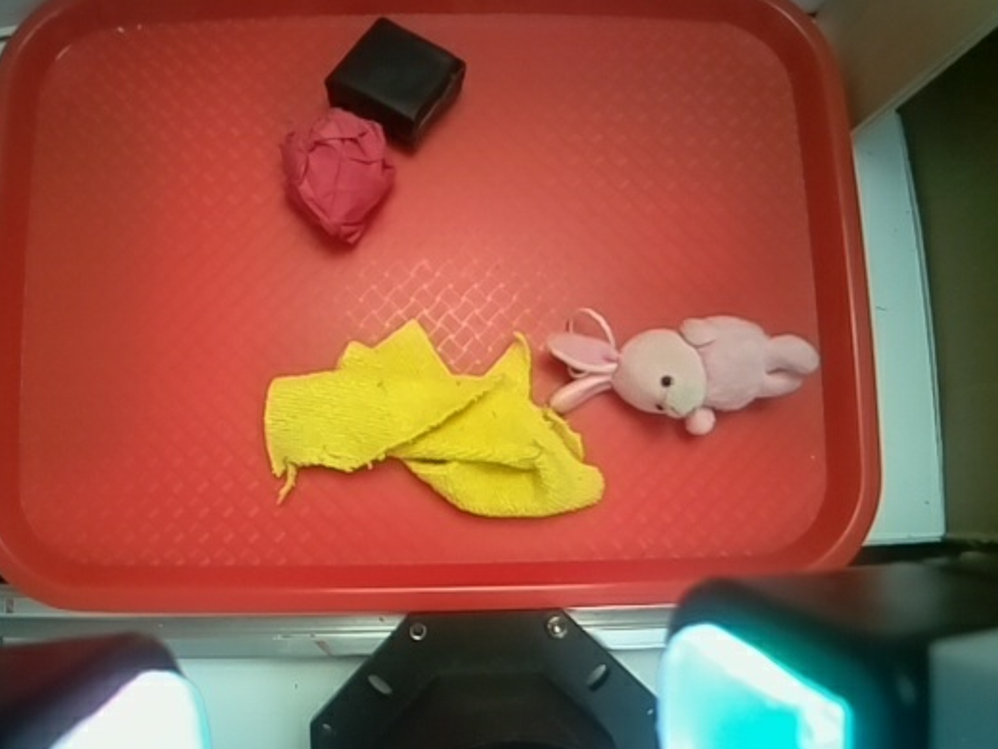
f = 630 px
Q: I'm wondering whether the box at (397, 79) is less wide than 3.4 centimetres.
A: No
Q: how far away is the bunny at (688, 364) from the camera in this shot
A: 26.5 centimetres
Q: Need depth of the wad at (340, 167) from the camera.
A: 27.1 centimetres
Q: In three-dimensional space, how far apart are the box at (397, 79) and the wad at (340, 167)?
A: 4.7 centimetres
